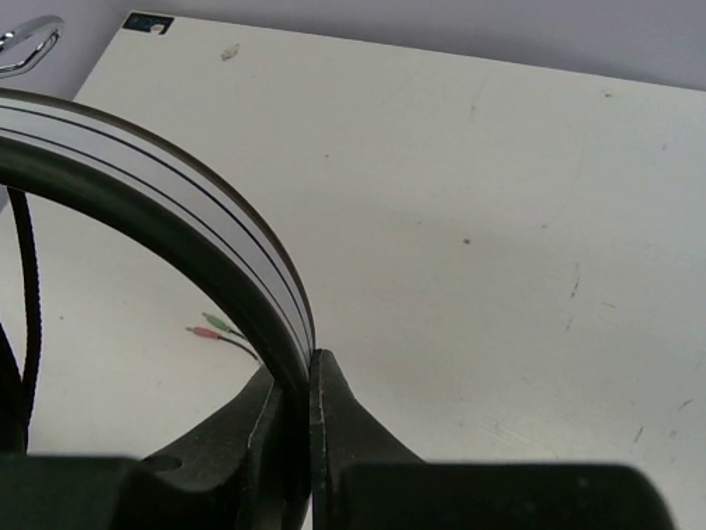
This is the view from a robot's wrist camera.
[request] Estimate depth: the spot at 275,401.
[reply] roughly 10.0cm
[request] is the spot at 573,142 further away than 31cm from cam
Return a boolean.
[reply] true
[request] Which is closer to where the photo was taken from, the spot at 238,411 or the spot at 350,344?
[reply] the spot at 238,411
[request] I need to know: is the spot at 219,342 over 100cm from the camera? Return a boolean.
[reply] false
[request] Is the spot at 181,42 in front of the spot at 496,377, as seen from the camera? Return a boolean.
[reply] false
